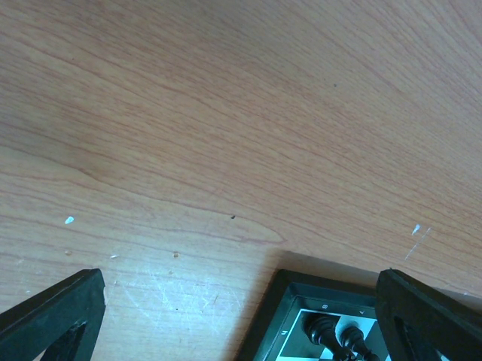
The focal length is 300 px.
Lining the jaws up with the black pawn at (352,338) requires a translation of 70 mm to the right and 93 mm down.
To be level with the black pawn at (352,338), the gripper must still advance 52 mm.
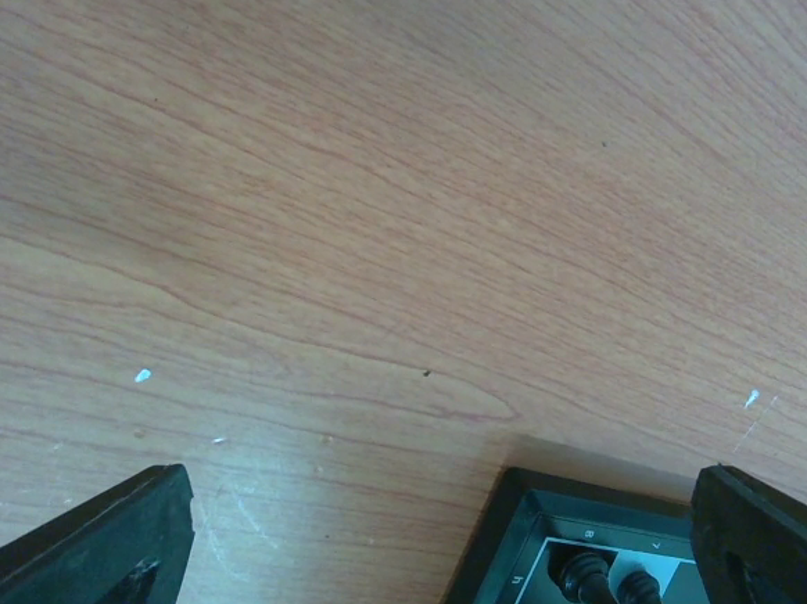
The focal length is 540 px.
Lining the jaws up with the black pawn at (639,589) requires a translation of 69 mm to the right and 97 mm down.
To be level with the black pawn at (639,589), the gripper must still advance 57 mm.
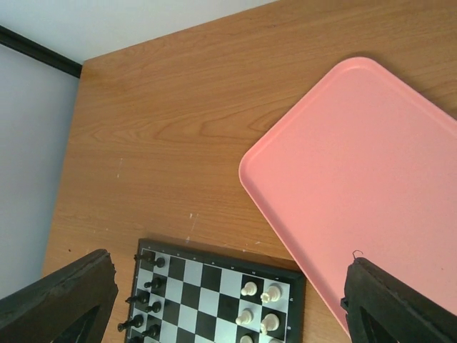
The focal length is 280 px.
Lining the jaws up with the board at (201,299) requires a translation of 44 mm to the left and 259 mm down.
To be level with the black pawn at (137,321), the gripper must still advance 215 mm.
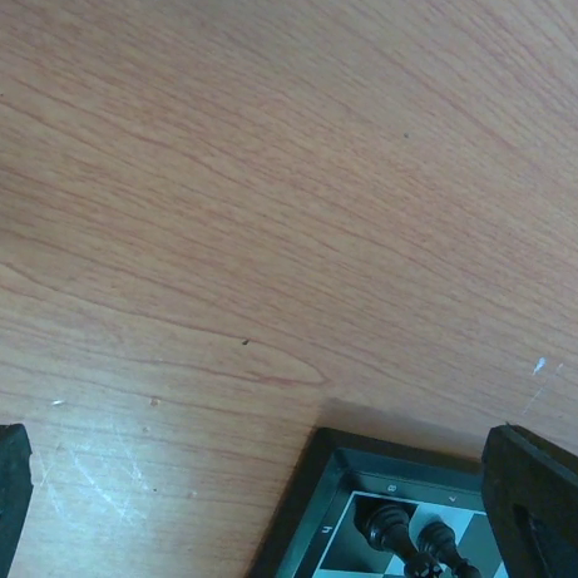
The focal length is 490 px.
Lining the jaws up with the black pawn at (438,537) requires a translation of 70 mm to the right and 97 mm down.
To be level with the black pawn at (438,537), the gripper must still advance 57 mm.
